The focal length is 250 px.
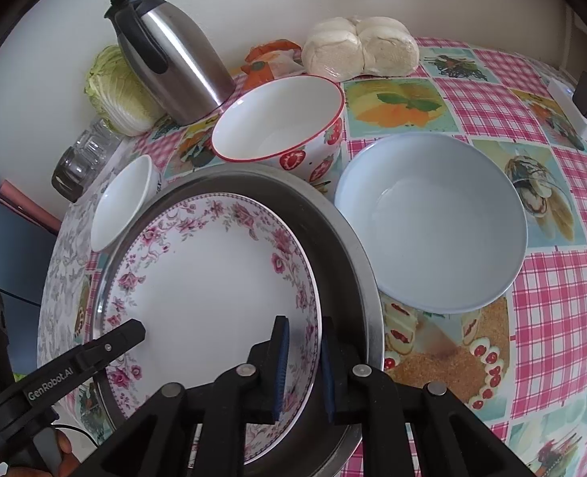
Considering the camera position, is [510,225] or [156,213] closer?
[510,225]

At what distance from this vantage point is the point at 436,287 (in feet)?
0.37

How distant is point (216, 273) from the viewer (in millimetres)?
170

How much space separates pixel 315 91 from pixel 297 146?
83 millimetres

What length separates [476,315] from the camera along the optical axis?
0.414ft

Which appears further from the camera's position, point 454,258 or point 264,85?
point 264,85

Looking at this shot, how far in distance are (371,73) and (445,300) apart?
0.29 m

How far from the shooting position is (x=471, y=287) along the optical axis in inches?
3.97

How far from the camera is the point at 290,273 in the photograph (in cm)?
13.6

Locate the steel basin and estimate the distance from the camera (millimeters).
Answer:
(336,233), 119 millimeters

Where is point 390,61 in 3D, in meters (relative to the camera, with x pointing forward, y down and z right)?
(0.227, -0.222, 0.116)

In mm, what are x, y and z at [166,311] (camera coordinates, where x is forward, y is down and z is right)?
(179, 58, -107)

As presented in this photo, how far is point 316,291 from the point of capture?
0.11 meters

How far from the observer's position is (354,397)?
0.07m

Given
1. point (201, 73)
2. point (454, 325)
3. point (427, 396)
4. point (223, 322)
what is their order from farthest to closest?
1. point (201, 73)
2. point (223, 322)
3. point (454, 325)
4. point (427, 396)

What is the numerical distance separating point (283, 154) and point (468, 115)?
0.21 m

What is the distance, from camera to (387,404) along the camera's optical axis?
5.6 cm

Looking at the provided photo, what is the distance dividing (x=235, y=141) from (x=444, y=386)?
23.2 centimetres
